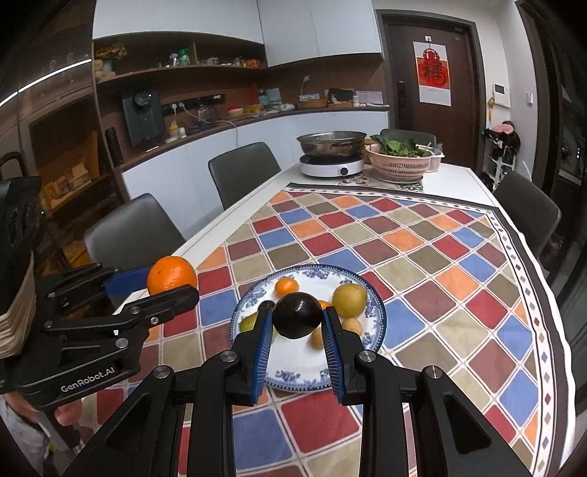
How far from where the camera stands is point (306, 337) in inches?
11.22

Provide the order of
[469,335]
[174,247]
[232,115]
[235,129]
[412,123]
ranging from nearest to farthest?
[469,335] → [174,247] → [235,129] → [232,115] → [412,123]

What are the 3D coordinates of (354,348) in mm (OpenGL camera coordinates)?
(23, -39, -84)

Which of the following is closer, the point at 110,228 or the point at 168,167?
the point at 110,228

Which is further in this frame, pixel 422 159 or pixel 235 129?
pixel 235 129

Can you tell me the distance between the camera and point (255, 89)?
6.151 feet

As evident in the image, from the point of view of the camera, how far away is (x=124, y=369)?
7.1 cm

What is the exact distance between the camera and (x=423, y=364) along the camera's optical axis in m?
0.223

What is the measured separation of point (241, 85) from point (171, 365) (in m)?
2.292

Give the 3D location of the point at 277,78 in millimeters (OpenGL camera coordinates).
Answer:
(-199, 1759, -1785)

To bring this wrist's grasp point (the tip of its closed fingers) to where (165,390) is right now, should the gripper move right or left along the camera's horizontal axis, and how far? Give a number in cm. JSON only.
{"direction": "left", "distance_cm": 4.4}

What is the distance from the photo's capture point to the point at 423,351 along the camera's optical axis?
0.238 metres

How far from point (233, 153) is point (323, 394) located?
0.947m

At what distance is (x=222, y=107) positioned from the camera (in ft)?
5.010

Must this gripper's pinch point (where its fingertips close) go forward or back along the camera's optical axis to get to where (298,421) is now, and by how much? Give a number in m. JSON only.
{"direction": "forward", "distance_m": 0.067}

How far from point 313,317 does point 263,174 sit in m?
0.970

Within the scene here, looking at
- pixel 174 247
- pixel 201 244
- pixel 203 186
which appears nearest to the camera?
pixel 201 244

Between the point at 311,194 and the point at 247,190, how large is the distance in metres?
0.369

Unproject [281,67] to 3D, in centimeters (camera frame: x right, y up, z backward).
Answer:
(-14.4, 170.5, -156.0)

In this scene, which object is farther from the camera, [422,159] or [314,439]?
[422,159]

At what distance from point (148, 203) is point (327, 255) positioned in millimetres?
751

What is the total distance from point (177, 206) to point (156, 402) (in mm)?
1139

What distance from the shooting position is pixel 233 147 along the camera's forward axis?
1.279 metres

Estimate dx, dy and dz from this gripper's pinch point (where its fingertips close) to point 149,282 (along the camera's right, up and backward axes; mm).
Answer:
(-106, 15, -6)

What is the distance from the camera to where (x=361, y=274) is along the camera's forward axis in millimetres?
372

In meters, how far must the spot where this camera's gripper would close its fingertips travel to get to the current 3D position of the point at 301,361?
0.160

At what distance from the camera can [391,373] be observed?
65 millimetres
